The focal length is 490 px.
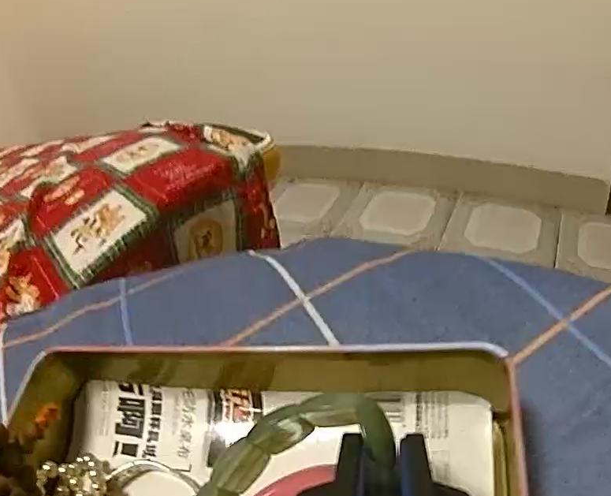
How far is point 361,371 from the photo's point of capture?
0.563 feet

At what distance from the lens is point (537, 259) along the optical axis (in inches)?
42.88

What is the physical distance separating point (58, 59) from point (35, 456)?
76.67 inches

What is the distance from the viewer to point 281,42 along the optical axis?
1289 mm

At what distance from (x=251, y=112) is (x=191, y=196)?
3.744ft

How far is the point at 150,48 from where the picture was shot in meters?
1.474

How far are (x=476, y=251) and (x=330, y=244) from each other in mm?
967

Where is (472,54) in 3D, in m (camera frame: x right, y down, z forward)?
(0.392, -0.496, 1.083)

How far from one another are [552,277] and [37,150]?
2.590 feet

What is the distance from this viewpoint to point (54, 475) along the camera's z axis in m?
0.164

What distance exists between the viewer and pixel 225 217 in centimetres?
46.7

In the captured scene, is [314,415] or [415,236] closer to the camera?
[314,415]

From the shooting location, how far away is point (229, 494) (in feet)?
0.385

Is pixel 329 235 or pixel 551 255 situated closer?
pixel 551 255

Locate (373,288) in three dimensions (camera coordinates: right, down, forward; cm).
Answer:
(3.4, 2.0, 23.8)

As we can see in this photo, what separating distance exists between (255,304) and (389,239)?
104.7 cm

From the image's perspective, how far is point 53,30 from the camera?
62.55 inches

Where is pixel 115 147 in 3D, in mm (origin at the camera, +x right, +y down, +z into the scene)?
(-230, -126, 546)

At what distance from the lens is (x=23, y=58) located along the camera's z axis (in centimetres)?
175.9

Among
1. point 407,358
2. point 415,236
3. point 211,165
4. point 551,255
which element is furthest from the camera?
point 415,236

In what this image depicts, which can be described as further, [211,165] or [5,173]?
[5,173]

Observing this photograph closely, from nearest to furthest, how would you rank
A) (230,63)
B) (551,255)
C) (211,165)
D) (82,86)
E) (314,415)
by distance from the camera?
1. (314,415)
2. (211,165)
3. (551,255)
4. (230,63)
5. (82,86)

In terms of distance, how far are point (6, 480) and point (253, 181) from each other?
0.399m
